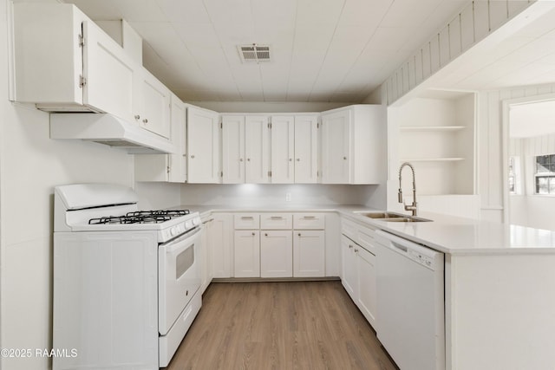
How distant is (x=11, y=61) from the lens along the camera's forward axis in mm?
1342

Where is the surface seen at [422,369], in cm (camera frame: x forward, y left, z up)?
(134, -78, -99)

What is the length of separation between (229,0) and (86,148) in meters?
1.48

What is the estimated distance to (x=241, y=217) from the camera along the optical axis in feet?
10.7

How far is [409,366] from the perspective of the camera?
147 cm

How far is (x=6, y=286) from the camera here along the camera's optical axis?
1293 millimetres

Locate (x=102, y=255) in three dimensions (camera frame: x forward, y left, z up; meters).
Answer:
(1.61, 1.12, -0.45)

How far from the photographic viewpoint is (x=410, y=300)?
1464mm

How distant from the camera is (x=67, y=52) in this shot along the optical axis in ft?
4.50

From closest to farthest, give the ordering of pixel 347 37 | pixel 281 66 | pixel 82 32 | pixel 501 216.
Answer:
pixel 82 32 < pixel 347 37 < pixel 281 66 < pixel 501 216

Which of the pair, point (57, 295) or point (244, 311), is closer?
point (57, 295)

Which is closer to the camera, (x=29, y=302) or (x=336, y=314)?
(x=29, y=302)

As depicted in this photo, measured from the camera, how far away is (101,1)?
1.71m

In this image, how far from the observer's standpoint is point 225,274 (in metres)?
3.23

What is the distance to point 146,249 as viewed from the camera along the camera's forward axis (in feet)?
5.41

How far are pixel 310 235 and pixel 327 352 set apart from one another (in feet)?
4.94

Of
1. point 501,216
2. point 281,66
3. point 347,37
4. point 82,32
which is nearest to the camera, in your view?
point 82,32

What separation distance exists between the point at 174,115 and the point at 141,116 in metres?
0.79

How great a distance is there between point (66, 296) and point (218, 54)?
2267 mm

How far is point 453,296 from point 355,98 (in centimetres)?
317

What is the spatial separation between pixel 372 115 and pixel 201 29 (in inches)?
87.9

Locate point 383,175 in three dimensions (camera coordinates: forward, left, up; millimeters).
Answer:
(3158, -1338, 120)

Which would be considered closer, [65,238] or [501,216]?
[65,238]
